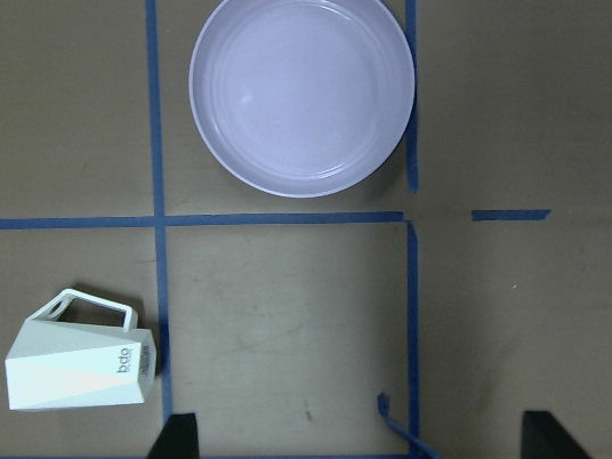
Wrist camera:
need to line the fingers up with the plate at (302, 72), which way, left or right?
left
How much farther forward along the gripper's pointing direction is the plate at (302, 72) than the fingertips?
34.9 centimeters
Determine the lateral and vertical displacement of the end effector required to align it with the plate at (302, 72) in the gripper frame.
3.3 centimeters left; 16.3 centimeters up
